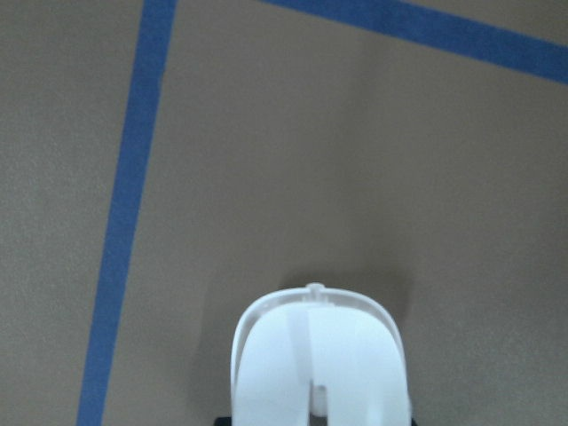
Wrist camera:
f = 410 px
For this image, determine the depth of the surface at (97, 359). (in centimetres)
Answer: That's 16.4 centimeters.
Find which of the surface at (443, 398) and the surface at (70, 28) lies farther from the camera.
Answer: That's the surface at (443, 398).
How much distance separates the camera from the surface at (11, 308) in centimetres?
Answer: The surface at (11, 308) sits about 16.0 centimeters away.
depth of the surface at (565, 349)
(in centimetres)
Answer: Its depth is about 14.9 centimeters.
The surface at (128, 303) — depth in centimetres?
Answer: Depth: 15.6 centimeters.
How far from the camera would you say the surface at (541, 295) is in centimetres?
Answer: Somewhere near 14.5 centimeters.
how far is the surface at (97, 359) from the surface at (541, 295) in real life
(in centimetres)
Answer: Just about 16.9 centimeters.
